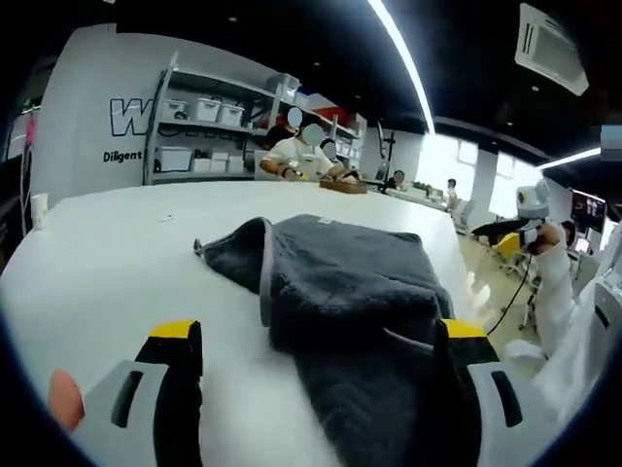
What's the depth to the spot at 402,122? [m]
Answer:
Roughly 4.833 meters.
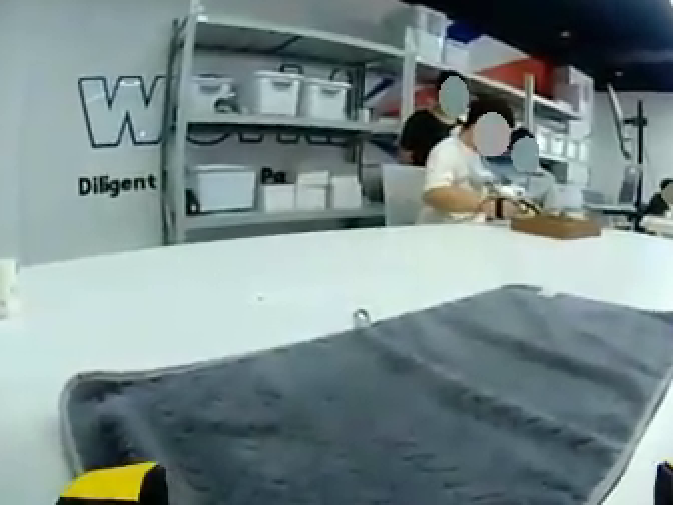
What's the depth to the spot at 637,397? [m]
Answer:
Roughly 0.286 meters.
